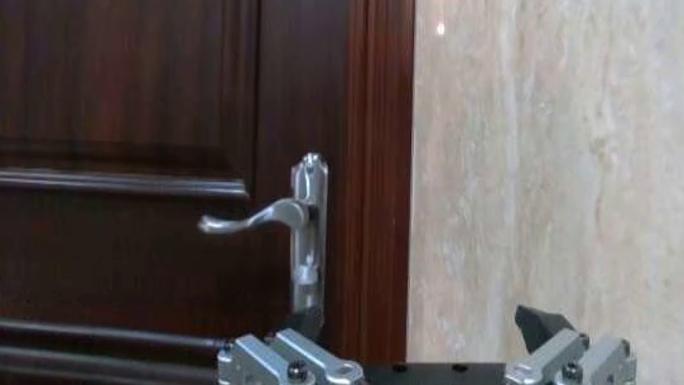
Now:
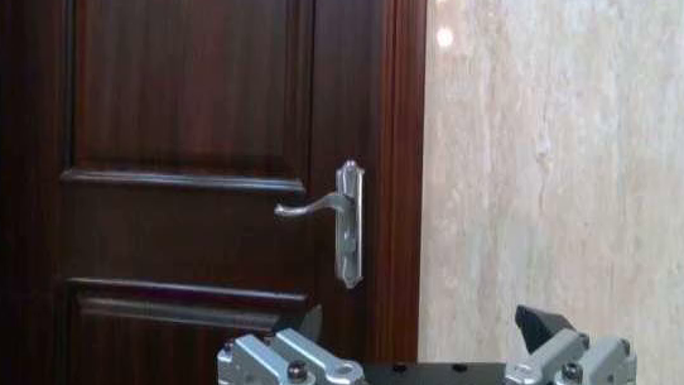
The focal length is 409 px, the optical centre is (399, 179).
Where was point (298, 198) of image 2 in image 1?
[240, 206]
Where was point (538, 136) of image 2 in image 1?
[594, 113]
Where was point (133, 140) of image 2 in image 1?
[14, 125]
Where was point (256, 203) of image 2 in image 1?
[184, 213]
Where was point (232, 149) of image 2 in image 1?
[150, 137]
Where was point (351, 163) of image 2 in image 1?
[311, 158]
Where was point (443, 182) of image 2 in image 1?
[444, 185]
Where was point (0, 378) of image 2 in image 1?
out of view
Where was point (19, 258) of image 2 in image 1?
out of view
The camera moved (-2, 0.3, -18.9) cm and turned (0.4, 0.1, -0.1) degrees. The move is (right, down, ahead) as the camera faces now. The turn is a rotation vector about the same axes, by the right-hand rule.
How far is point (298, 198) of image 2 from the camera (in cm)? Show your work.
Same point in image 1: (240, 206)
Lens distortion: small
With the camera's turn undone = (240, 206) rotated by (-0.4, -0.1, 0.1) degrees = (239, 209)
Shift in x = 239 − 298 = -59 px
Pixels from centre = 239 − 399 = -160 px
Depth = (focal length × move right − pixels from centre × move ahead) / shift = (409 × (-2) − (-160) × (-18.9)) / (-59) = (-818 − 3024) / (-59) = -3842 / (-59) = 65.1 cm
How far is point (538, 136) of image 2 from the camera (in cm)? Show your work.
Same point in image 1: (594, 113)
Lens distortion: small, but non-square pixels can throw off triangulation
Estimated depth ≈ 51.2 cm
